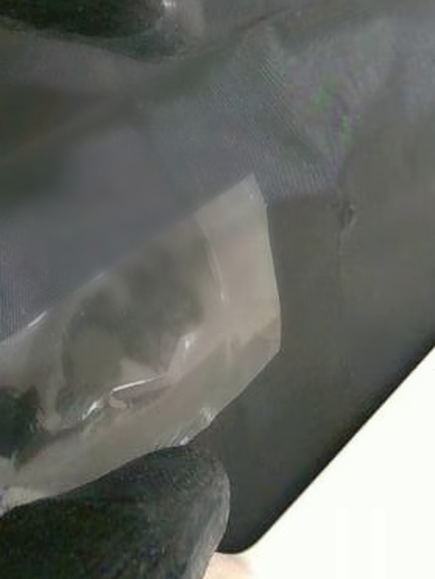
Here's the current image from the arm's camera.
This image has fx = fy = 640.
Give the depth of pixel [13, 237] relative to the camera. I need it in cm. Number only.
12.1
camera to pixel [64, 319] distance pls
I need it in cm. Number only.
12.9
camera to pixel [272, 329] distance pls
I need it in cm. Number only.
16.9
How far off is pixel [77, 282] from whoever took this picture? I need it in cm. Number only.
13.1
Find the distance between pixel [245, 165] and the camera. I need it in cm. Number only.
15.9
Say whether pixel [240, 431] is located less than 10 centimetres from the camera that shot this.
no
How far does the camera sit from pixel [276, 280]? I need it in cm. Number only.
17.1
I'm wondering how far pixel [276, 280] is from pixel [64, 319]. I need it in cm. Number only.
6.3
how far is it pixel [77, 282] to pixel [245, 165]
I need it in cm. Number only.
5.4
